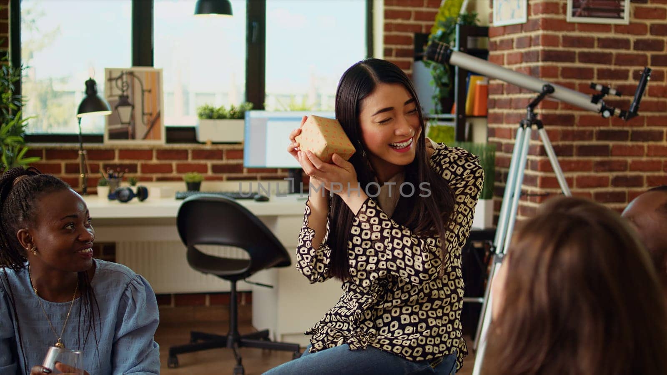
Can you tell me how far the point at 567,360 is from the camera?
0.82 meters

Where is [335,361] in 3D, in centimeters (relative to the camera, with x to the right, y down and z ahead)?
(0, 36, 149)

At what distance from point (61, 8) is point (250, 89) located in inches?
45.5

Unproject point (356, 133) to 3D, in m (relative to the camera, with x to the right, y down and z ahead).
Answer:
(0.05, -0.12, 1.60)

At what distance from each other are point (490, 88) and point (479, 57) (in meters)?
0.19

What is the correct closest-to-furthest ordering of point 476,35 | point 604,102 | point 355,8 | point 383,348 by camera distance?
point 383,348
point 604,102
point 476,35
point 355,8

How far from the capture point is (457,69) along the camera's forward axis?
3.75m

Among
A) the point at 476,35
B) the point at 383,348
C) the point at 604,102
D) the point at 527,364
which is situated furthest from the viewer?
the point at 476,35

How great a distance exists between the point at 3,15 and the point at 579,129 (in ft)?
10.2

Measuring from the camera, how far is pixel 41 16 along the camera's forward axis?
404 centimetres

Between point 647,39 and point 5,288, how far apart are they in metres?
3.08

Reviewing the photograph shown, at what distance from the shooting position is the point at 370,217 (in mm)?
1522

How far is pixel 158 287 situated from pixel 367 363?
292 cm

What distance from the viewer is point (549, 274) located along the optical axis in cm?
81

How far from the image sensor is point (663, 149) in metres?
3.54

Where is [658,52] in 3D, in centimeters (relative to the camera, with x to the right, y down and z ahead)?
(158, -66, 348)

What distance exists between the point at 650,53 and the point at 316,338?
265 cm

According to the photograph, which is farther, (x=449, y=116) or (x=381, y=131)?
(x=449, y=116)

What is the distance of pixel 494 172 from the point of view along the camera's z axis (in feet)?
12.1

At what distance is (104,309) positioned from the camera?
157 cm

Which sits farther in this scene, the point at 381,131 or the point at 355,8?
the point at 355,8

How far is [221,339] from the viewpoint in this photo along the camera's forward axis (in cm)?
359

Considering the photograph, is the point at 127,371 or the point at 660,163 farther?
the point at 660,163
